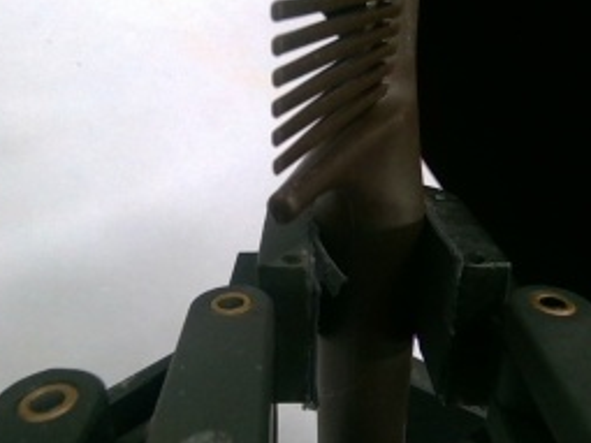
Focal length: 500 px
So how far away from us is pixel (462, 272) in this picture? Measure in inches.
The depth is 3.0 in.
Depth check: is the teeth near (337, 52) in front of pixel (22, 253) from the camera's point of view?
yes
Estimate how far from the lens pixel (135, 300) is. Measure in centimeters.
Close to 19.6 cm.
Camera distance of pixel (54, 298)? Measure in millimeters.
It's about 178 mm away.
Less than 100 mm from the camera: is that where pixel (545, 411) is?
yes
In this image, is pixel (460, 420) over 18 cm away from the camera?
no
